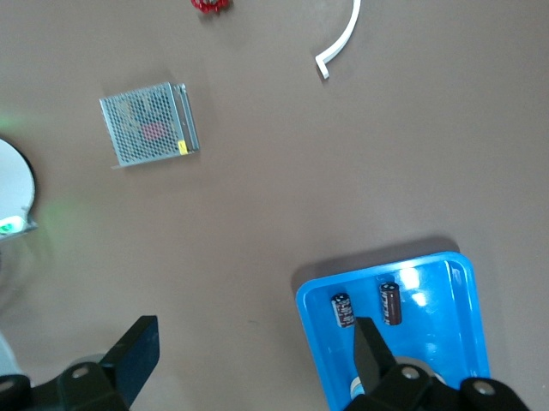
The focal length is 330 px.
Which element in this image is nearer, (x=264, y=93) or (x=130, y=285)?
(x=264, y=93)

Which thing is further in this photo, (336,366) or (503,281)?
(336,366)

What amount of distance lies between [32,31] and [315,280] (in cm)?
56.2

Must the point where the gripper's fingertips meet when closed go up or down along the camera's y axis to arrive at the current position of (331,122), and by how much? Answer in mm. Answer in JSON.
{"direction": "up", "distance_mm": 186}

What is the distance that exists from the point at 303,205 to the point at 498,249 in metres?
0.301

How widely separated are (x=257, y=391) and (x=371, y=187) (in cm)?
43.1

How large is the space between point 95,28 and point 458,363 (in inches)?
30.38

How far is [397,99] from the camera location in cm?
45.6

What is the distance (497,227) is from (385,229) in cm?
16.0

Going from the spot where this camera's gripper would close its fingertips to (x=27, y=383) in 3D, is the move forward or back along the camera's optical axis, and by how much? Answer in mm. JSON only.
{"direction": "back", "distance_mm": 64}

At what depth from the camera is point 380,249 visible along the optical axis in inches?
20.28

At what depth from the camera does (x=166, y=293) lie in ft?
1.907

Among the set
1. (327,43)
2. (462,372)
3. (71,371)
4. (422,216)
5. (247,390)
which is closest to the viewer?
(71,371)

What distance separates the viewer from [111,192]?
0.542 metres

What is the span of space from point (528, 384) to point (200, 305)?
56.8cm

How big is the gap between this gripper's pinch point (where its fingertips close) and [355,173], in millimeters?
367

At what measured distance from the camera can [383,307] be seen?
0.513 m

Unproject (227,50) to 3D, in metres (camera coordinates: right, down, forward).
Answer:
(-0.070, -0.223, 0.465)

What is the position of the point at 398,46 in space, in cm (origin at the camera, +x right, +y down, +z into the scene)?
(16.1, -21.6, 43.8)

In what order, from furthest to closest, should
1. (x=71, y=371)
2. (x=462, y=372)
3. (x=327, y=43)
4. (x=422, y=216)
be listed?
(x=462, y=372) > (x=422, y=216) > (x=327, y=43) > (x=71, y=371)

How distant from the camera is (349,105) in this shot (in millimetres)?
465

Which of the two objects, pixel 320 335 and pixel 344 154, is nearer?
pixel 344 154

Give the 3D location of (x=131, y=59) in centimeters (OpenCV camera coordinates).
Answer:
(-21.3, -22.0, 48.3)

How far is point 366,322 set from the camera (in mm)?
141

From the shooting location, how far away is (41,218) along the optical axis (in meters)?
0.571

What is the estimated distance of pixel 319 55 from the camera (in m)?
0.431

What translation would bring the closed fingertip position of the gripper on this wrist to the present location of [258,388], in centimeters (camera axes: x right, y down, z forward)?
(-2.4, 27.1, 45.0)
